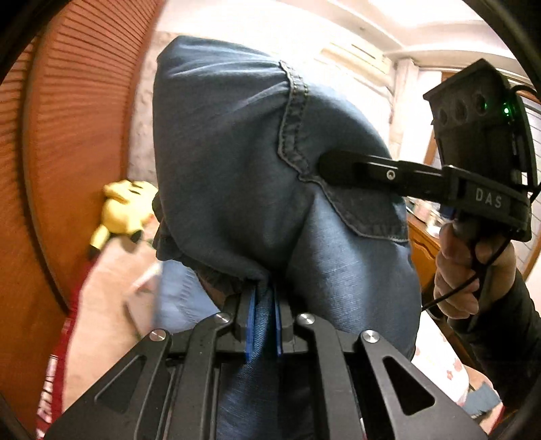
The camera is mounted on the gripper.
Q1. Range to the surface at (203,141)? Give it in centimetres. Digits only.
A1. 9

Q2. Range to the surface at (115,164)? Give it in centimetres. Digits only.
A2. 79

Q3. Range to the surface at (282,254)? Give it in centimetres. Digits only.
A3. 10

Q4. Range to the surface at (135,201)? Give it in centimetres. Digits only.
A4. 79

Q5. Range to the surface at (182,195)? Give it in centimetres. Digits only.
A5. 10

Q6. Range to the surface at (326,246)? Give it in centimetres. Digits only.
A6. 9

